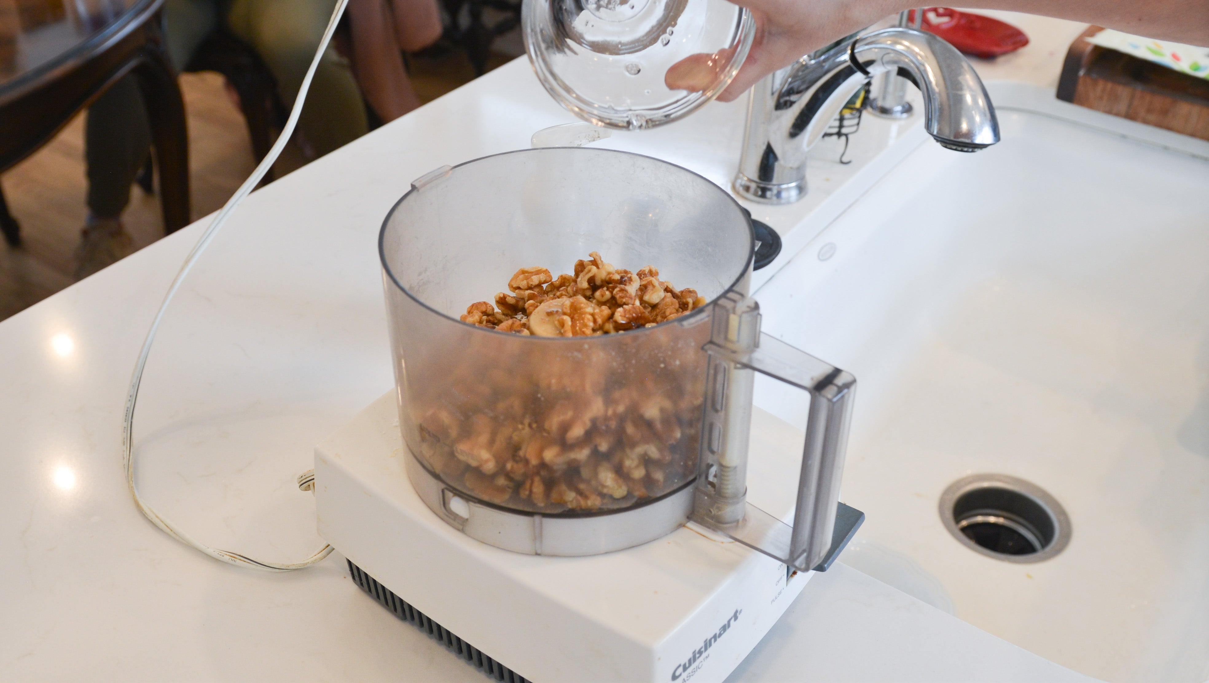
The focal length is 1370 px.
How broad is the clear plastic food processor bowl located at (554, 383)?
a: 0.461 metres
b: 0.104 metres
c: 0.219 metres
d: 0.050 metres
Answer:
c
Compute the real length of the food processor bowl handle located at (734, 432).
a: 0.248 metres
b: 0.144 metres
c: 0.738 metres
d: 0.428 metres
Answer:
b
Judging by the image, how wide do you think the pile of walnuts located at (567, 393) is?
a: 0.085 metres
b: 0.163 metres
c: 0.044 metres
d: 0.313 metres
Answer:
b
For a 0.057 metres opening, is the food processor bowl handle located at (734, 432) narrow enough?
a: Yes
b: No
Answer:
b
What's the grasp width for the wooden chair leg located at (167, 128)?
a: 0.050 metres
b: 0.025 metres
c: 0.102 metres
d: 0.206 metres
Answer:
a
